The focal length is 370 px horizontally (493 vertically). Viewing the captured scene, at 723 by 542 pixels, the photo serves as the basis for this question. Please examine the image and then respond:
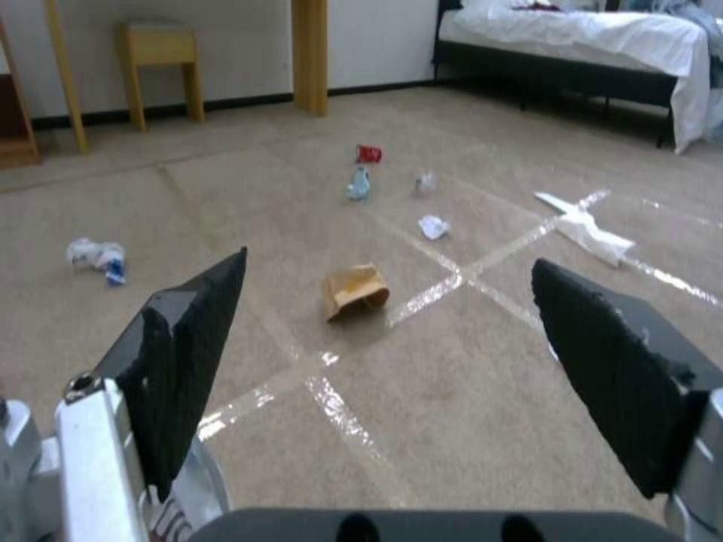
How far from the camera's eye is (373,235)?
4.119 feet

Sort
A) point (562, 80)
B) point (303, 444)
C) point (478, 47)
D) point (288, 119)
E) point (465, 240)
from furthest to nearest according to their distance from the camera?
point (478, 47) > point (562, 80) > point (288, 119) > point (465, 240) > point (303, 444)

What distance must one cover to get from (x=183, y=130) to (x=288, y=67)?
37.07 inches

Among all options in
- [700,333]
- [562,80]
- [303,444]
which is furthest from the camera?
[562,80]

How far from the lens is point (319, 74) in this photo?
2354mm

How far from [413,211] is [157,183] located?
1.03 metres

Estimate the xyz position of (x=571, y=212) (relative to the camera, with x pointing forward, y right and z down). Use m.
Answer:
(1.460, 0.836, -0.164)

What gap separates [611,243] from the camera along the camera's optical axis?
3.916ft

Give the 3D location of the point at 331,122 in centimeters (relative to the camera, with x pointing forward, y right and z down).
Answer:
(235.6, -18.8, -69.7)

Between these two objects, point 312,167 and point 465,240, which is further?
point 312,167

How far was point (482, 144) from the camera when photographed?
216.8 centimetres

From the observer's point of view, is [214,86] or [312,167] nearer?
[312,167]

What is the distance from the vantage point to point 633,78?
7.847ft

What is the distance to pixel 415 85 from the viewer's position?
11.368 ft

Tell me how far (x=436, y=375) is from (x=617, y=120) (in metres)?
2.98

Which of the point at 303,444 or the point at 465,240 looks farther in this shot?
the point at 465,240

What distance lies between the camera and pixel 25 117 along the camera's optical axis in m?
1.51

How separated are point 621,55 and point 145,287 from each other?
2.91m

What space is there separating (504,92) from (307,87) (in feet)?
6.80

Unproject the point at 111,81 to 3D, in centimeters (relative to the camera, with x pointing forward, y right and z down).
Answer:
(202.7, -138.1, -77.2)

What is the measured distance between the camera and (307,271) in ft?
3.52

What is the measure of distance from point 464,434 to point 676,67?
252.9 centimetres

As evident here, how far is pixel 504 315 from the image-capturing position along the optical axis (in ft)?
3.16
